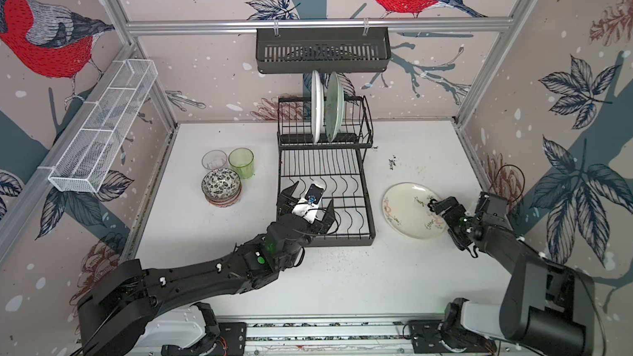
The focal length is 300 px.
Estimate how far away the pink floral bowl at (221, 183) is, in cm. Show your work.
Actual span ≈ 10.3 cm
Edge pixels: (221, 167), (221, 199)
Apparent span = 199 - 167 = 32 px
Depth = focal length * actual span / apparent span = 300 * 10.3 / 32 = 96.6 cm
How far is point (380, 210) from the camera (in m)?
0.967
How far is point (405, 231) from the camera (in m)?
0.905
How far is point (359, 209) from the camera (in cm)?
95.9
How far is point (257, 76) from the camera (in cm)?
112.8
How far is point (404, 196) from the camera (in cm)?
99.6
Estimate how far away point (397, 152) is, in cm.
113.3
